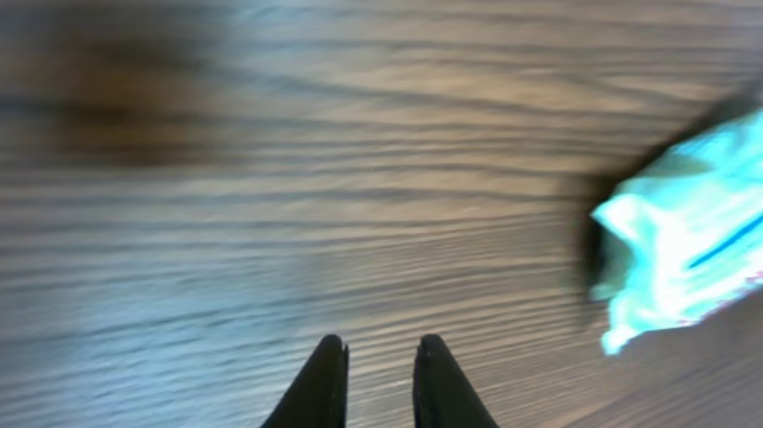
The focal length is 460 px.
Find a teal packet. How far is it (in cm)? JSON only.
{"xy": [710, 220], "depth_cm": 16.1}
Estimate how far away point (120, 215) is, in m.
0.117
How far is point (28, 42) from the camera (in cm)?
9.8
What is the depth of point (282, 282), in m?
0.141
